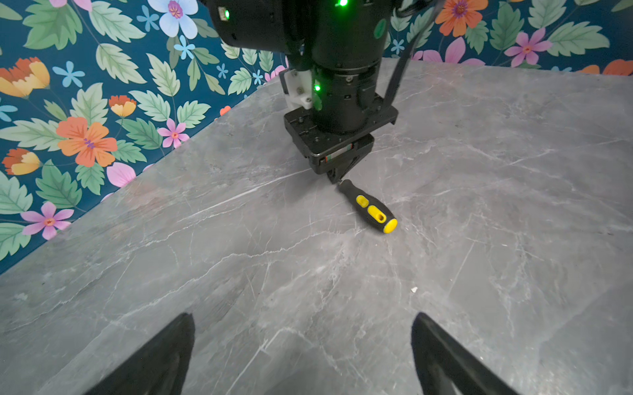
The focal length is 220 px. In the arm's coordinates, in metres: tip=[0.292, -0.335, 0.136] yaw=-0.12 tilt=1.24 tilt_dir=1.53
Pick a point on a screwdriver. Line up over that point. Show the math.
Screwdriver: at (372, 210)
Going straight down, the gripper lands at: (333, 375)
Error right in the image ~ 0.058 m
Error up in the image ~ 0.134 m
Image right, in the arm's axes = (cos(yaw), sin(yaw)) = (cos(-0.12), sin(-0.12)) = (0.993, -0.120)
Image up, in the arm's axes = (-sin(yaw), cos(yaw)) = (0.120, 0.993)
Move = error right * image right + error up * image up = 0.058 * (0.993, -0.120) + 0.134 * (0.120, 0.993) = (0.074, 0.126) m
New position = tip + move = (0.292, -0.335) + (0.074, 0.126) = (0.366, -0.209) m
Length of the move = sqrt(0.074**2 + 0.126**2) = 0.146 m
Lined up to begin with (within 0.02 m)? 0.146 >= 0.02, so no
